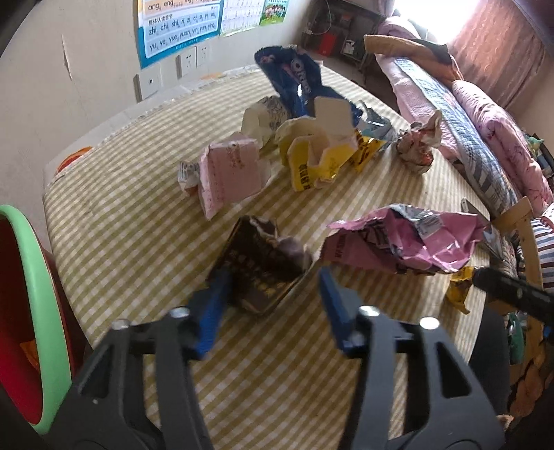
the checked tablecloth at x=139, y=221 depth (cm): 14.3
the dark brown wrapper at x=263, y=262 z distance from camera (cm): 11.5
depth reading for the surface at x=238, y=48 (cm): 74.0
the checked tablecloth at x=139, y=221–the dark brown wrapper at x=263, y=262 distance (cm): 10.7
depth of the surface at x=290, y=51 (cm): 16.0
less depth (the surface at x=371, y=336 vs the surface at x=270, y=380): surface at x=371, y=336
